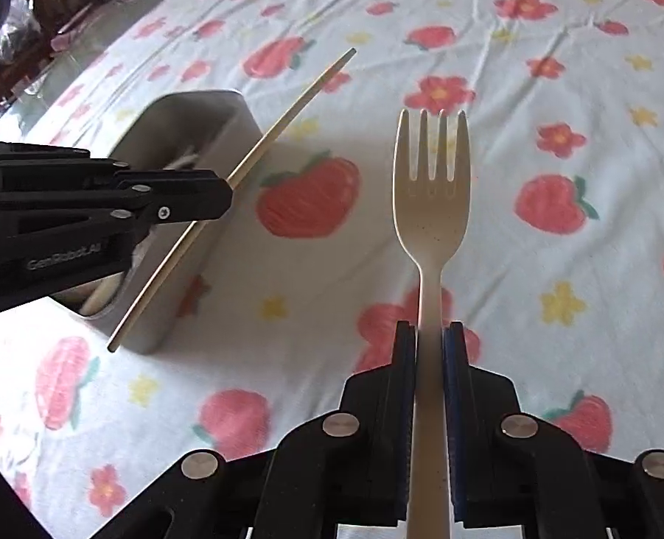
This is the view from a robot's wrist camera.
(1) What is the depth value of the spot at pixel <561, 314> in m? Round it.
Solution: 0.22m
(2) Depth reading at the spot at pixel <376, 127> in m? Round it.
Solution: 0.34m
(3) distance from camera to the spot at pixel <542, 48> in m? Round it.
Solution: 0.34m
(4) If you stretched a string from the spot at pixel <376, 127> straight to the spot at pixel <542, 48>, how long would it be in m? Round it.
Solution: 0.18m
